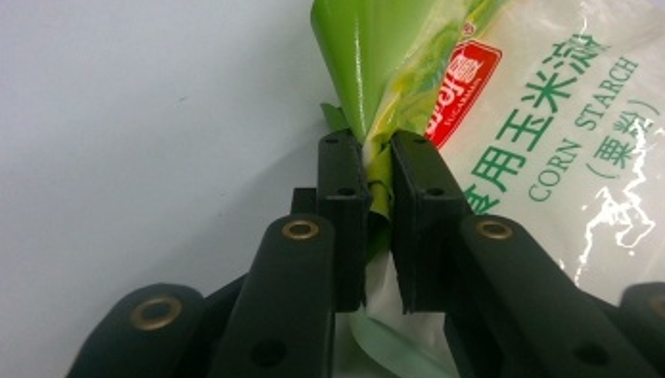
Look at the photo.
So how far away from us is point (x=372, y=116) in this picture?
95 mm
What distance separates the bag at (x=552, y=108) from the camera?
111 mm
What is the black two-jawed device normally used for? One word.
Gripping
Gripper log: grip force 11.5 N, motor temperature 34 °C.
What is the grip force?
It's 11.5 N.
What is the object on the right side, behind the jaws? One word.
Bag
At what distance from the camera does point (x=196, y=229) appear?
104 mm
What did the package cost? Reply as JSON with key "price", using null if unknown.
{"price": null}
